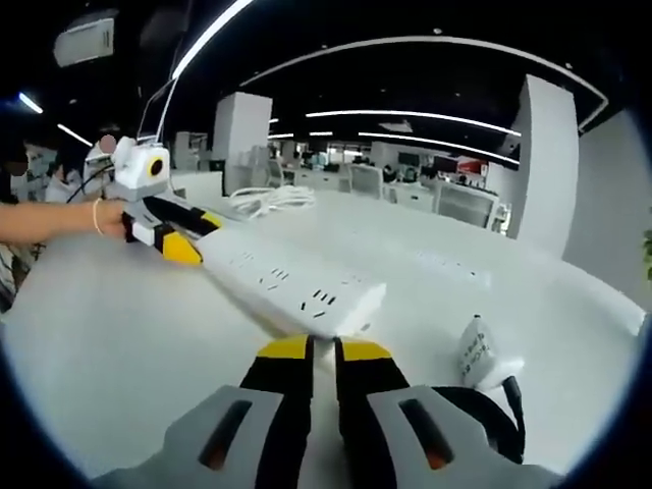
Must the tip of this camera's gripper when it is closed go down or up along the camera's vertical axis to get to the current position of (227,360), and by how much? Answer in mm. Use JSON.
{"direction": "down", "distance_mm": 29}

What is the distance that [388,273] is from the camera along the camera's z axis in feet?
0.862

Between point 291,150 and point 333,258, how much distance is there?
510.0cm

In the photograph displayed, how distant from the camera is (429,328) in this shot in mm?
164

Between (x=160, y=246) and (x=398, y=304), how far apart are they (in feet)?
0.904

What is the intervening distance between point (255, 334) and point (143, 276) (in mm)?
210

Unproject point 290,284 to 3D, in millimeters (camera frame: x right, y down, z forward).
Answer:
(-27, 32, 164)

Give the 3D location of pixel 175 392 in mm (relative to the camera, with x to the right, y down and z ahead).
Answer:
(-99, 99, 90)

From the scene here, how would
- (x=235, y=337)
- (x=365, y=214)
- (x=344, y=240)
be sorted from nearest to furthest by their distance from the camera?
(x=235, y=337)
(x=344, y=240)
(x=365, y=214)

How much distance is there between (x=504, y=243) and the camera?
15.16 inches

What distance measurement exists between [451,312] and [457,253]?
0.186 m

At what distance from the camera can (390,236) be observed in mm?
400

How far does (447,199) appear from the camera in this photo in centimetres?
128.7

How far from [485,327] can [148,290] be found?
333 millimetres

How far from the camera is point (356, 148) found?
4.579 meters

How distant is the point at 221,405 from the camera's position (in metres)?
0.050

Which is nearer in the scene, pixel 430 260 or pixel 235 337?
pixel 235 337

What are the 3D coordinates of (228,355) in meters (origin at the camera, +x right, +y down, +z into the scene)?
(-0.072, 0.083, 0.133)

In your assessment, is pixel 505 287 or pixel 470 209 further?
pixel 470 209

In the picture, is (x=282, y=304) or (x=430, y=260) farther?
(x=430, y=260)

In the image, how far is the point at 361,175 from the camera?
2.344 m

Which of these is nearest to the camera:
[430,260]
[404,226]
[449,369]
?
[449,369]

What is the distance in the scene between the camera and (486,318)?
0.167 meters

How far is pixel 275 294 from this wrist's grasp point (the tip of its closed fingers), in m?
0.058

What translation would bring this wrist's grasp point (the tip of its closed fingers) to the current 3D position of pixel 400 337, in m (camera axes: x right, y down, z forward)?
(0.050, 0.022, 0.029)

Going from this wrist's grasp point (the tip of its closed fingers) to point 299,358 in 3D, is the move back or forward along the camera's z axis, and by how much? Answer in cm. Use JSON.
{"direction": "back", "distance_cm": 4.1}

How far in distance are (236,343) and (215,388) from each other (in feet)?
0.149
